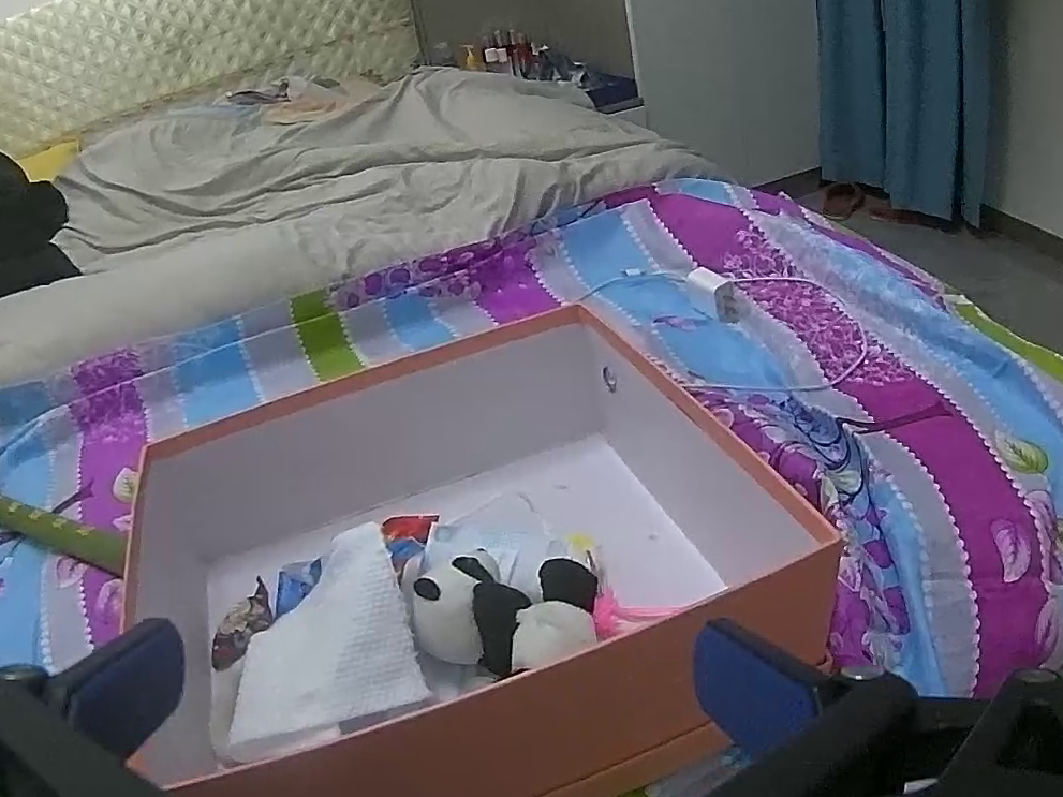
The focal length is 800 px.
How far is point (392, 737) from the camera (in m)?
0.299
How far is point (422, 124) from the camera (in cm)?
124.3
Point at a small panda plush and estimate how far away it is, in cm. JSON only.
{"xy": [441, 598], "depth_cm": 41.8}
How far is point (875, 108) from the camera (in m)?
2.019
